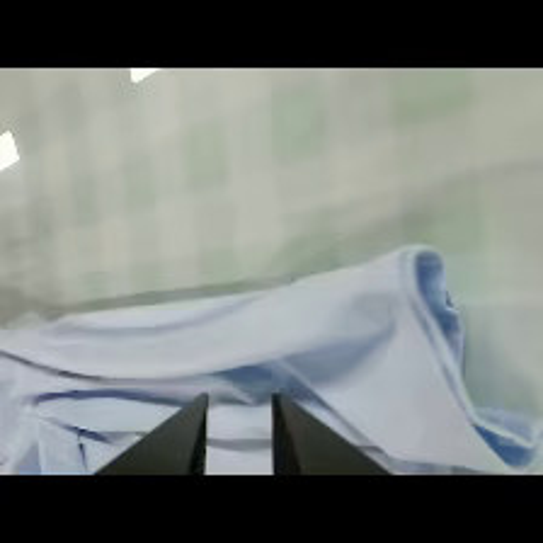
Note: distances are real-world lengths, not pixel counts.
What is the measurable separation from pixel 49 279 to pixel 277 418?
1.386 feet

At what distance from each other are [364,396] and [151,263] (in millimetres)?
205

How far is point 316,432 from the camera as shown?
157 millimetres

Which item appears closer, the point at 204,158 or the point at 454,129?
the point at 454,129

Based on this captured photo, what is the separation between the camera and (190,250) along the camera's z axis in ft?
1.310

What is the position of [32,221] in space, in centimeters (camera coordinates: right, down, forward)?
(-20.3, -8.0, 55.7)

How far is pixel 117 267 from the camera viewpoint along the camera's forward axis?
1.524 feet

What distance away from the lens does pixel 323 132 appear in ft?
1.005

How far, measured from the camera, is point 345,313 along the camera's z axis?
0.303 meters

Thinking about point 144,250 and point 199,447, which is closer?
point 199,447

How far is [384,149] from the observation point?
28.3 cm

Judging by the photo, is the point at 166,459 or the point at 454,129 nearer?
the point at 166,459

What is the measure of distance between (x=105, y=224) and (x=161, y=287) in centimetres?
8.6

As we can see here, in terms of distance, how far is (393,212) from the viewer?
0.936 feet

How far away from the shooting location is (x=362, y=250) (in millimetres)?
302

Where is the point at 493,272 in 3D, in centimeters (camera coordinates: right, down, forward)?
(11.9, -1.3, 25.6)

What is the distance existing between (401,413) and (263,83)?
204 millimetres

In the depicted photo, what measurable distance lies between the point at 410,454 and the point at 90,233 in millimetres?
326

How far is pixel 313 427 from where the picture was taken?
16.0cm

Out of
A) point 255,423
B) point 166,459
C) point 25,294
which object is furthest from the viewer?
point 25,294

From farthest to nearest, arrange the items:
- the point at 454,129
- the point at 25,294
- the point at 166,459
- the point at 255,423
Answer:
the point at 25,294 → the point at 255,423 → the point at 454,129 → the point at 166,459

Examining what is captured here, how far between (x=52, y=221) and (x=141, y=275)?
0.143 meters

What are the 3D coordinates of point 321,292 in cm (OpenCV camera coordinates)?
(4.8, -0.5, 31.5)
